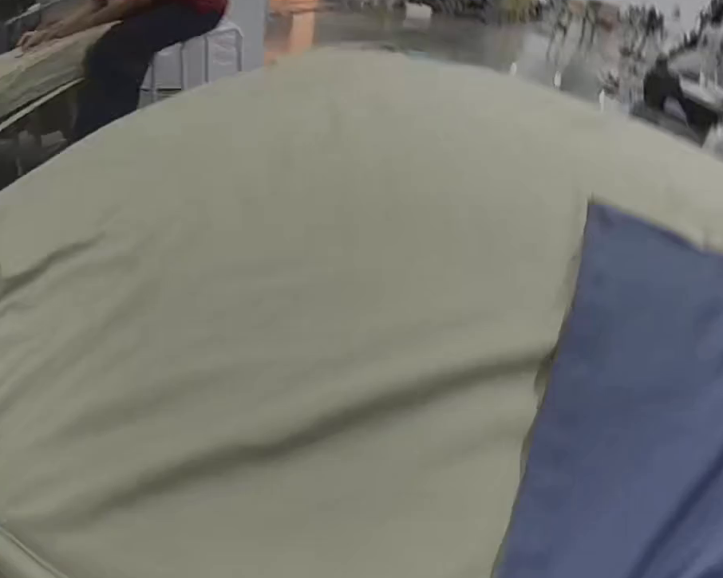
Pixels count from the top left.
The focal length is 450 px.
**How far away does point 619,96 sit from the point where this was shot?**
Approx. 132.2 inches.

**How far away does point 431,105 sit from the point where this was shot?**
Approx. 27.8 inches.

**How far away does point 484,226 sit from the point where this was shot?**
Approx. 15.8 inches.

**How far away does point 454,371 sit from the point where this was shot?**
Approx. 10.3 inches.

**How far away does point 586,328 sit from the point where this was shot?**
Approx. 11.7 inches.

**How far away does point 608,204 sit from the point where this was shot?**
Approx. 18.7 inches.

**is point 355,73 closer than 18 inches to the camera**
No.

